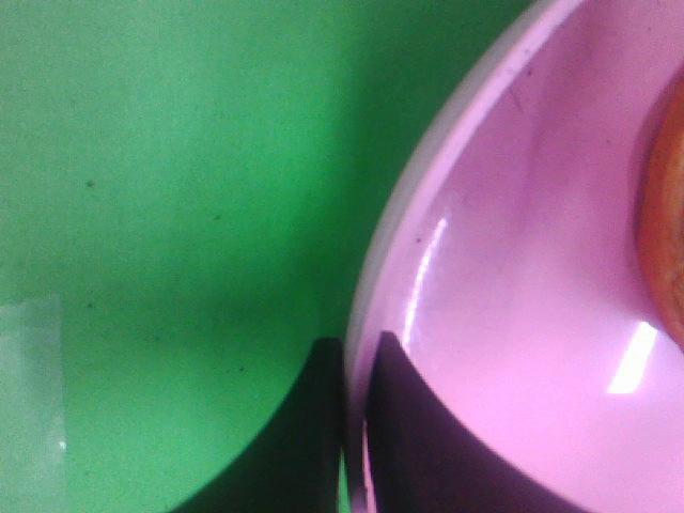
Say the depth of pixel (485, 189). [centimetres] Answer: Somewhere near 11 centimetres.
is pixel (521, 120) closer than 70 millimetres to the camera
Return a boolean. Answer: false
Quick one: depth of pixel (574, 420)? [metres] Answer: 0.14 metres or so.
